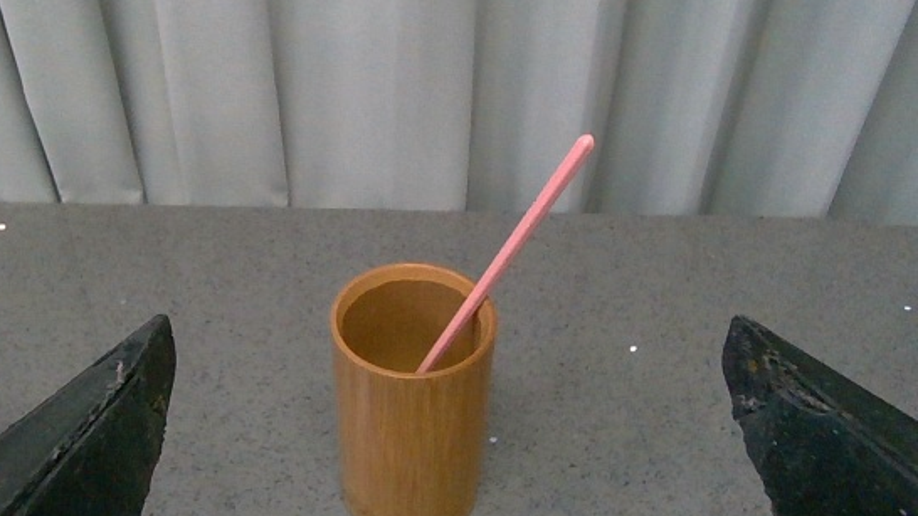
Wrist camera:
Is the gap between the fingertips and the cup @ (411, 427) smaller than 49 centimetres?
yes
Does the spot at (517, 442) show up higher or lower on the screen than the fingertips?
lower
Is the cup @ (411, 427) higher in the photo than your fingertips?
no
